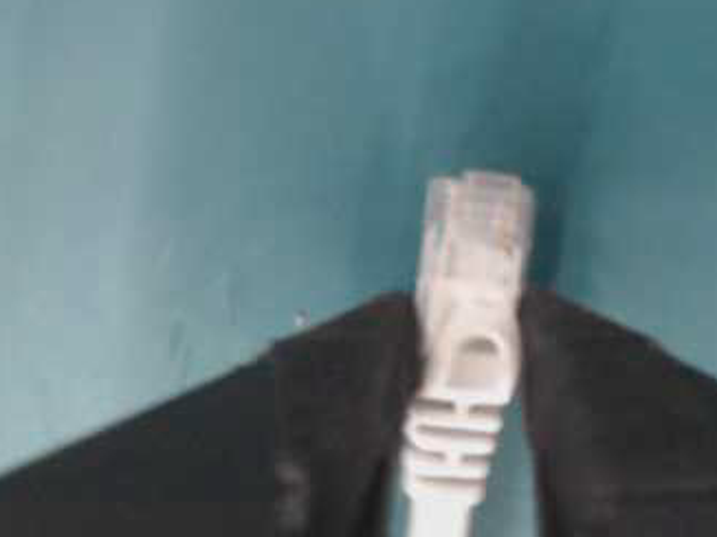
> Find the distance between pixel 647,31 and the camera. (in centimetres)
roughly 16.3 centimetres
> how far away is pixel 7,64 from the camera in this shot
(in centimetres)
roughly 17.1 centimetres
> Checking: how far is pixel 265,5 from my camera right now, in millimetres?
roughly 166 millimetres
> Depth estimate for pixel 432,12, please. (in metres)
roughly 0.165 metres
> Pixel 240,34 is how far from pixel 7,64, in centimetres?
roughly 2.8 centimetres
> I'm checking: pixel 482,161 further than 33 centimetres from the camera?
no
